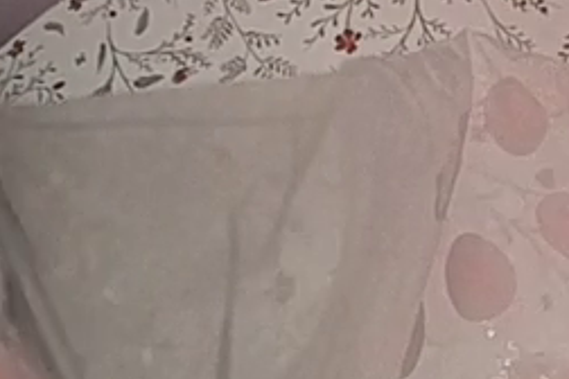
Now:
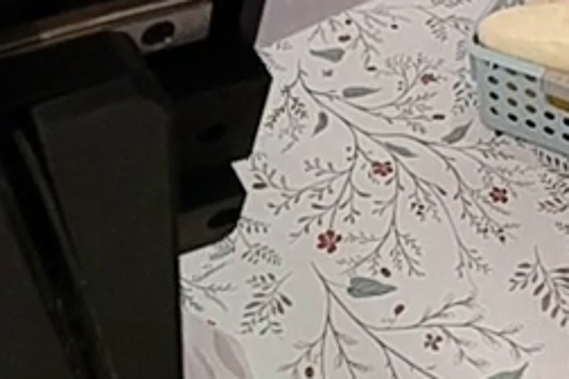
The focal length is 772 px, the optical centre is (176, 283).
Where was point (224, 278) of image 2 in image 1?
[238, 100]
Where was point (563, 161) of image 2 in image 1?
out of view
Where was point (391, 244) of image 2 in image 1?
[418, 33]
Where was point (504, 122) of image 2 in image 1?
out of view
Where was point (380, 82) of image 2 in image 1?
out of view
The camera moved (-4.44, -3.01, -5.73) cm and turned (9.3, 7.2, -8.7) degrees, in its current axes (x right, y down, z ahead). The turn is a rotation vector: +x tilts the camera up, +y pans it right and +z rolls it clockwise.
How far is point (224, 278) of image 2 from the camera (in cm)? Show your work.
In image 1: (238, 100)
Lens distortion: small
Without the rotation = (238, 100) rotated by (-9.3, -7.2, 8.7) degrees = (158, 232)
Disparity in x = 158 − 224 = -66 px
Pixels from centre = 158 − 176 = -18 px
Depth = (focal length × move right − pixels from centre × move ahead) / disparity = (772 × (-4.44) − (-18) × (-5.73)) / (-66) = (-3427.68 − 103.14) / (-66) = -3530.82 / (-66) = 53.5 cm
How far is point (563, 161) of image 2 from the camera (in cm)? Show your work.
In image 1: out of view, so can't triangulate
Depth by eye ≈ 50.5 cm
